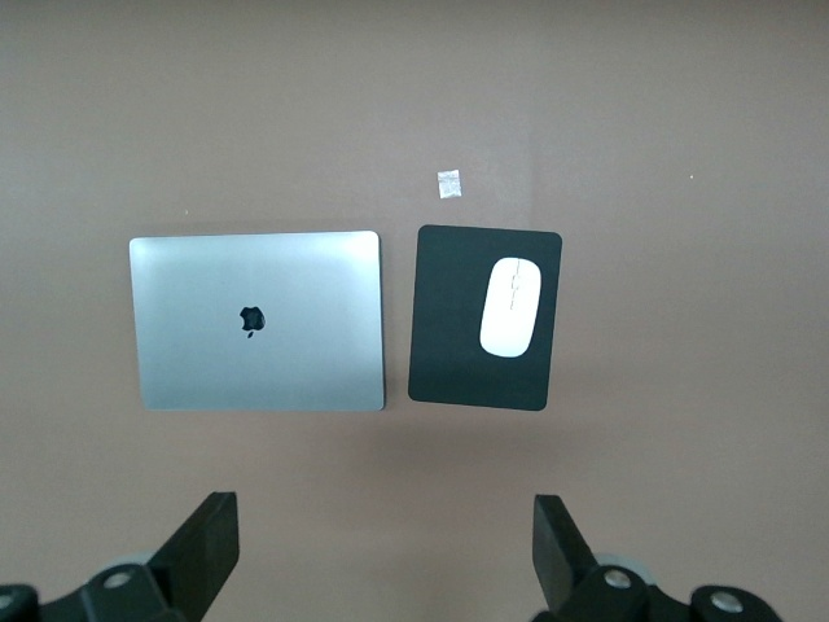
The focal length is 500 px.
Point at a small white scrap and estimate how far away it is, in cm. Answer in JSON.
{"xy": [450, 185], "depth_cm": 57.2}
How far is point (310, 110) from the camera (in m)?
0.57
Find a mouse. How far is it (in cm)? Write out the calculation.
Position in the image: (512, 307)
Edge pixels: (502, 355), (520, 258)
Size in the image = √((520 - 502)² + (355 - 258)²) = 99 px
Physical size ≈ 11.4 cm
Depth = focal length × physical size / size in the image = 500 × 11.4 / 99 = 57.6 cm
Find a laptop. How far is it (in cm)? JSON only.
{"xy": [261, 320], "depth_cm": 59.9}
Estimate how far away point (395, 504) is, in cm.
62.2
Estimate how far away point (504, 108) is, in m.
0.56
